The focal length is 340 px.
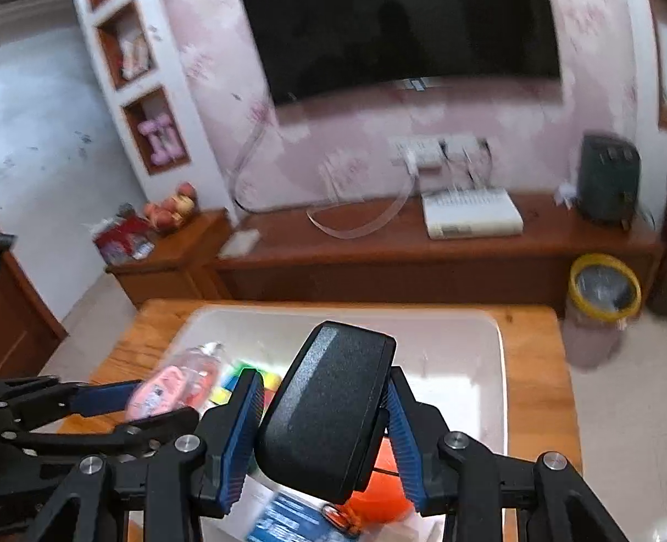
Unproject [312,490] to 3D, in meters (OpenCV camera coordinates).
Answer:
(-0.006, 0.064, 0.084)

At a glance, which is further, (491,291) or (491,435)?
(491,291)

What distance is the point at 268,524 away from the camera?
0.202 meters

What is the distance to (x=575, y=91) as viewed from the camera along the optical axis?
879 mm

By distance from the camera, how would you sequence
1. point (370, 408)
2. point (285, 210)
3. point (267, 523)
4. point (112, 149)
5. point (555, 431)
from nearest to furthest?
point (370, 408)
point (267, 523)
point (555, 431)
point (285, 210)
point (112, 149)

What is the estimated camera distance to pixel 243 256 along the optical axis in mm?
1222

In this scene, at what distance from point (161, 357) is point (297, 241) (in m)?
0.821

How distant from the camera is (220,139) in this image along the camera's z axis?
1334mm

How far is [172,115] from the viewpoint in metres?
1.213

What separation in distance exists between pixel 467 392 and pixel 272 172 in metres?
1.281

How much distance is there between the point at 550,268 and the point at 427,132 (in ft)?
2.125

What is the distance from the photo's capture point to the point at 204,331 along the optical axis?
35.4 cm

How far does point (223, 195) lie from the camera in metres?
1.405

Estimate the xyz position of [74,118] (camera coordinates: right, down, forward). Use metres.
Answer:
(-1.892, -1.166, 1.774)

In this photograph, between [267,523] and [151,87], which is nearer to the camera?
[267,523]

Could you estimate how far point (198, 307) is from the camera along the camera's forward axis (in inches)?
20.24

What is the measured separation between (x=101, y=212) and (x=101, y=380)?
7.515 ft

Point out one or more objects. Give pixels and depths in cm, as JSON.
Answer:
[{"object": "black television", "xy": [400, 6], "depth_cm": 84.1}]
